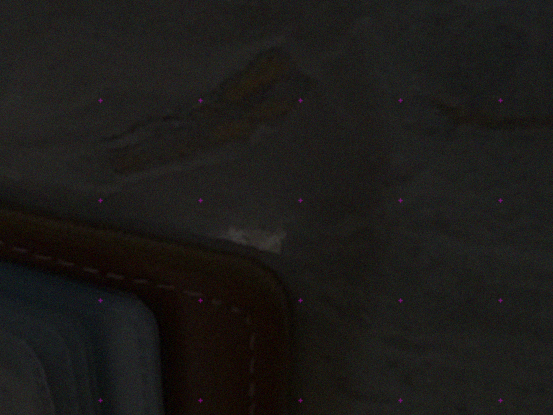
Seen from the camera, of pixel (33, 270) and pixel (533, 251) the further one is pixel (33, 270).
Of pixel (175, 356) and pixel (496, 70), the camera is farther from pixel (175, 356).
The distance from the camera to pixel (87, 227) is 8.6 centimetres.
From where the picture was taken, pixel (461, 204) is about 6.8 centimetres away.
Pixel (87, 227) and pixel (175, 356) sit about 1.7 centimetres from each other.
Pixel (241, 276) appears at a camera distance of 7.8 centimetres.
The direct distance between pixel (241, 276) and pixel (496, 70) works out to 3.1 centimetres.
